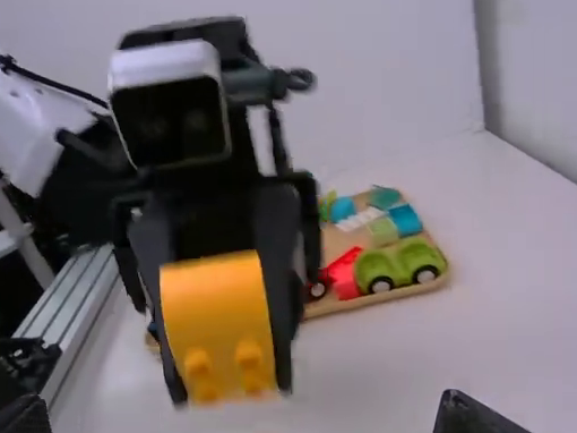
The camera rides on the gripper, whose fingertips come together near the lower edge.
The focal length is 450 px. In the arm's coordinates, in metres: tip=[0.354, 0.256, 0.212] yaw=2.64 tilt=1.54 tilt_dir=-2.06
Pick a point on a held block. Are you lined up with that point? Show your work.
Held block: at (216, 328)
Spot straight below the gripper: below the image
Error right in the image ~ -0.010 m
Error up in the image ~ 0.043 m
Image right, in the arm's axes = (cos(yaw), sin(yaw)) = (cos(2.64), sin(2.64)) = (-0.877, 0.481)
Image up, in the arm's axes = (-sin(yaw), cos(yaw)) = (-0.481, -0.877)
Move = error right * image right + error up * image up = -0.010 * (-0.877, 0.481) + 0.043 * (-0.481, -0.877) = (-0.012, -0.043) m
New position = tip + move = (0.354, 0.256) + (-0.012, -0.043) = (0.342, 0.213) m
Length of the move = sqrt((-0.012)**2 + (-0.043)**2) = 0.045 m
Lined up (within 0.02 m)? 0.045 >= 0.02, so no
